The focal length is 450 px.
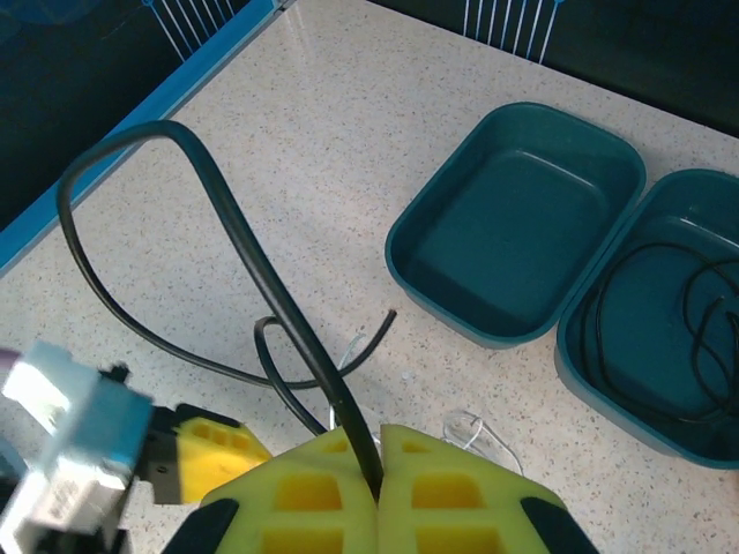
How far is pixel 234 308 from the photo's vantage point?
47.5 cm

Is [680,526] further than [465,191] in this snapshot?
No

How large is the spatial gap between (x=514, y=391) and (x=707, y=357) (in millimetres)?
172

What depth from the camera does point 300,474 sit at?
0.072m

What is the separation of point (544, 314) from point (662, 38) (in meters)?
0.317

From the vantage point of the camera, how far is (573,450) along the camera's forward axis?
382mm

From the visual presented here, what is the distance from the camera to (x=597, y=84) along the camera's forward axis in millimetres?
544

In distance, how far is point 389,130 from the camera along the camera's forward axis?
54.8 centimetres

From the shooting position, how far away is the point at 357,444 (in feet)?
0.233

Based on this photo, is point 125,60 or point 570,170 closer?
point 570,170

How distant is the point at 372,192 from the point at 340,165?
0.056 metres

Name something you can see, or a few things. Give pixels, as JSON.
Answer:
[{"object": "black cable", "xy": [278, 302]}]

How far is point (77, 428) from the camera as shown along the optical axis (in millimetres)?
165

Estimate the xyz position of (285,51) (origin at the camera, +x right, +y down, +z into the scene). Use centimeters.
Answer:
(-12.0, -32.3, 63.0)

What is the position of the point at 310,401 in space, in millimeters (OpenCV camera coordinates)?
(-58, 113, 426)

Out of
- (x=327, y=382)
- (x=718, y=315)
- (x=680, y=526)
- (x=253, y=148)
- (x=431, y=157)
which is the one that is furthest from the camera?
(x=253, y=148)

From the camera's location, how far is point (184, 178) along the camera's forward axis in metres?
0.557

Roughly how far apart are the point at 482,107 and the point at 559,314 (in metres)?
0.300
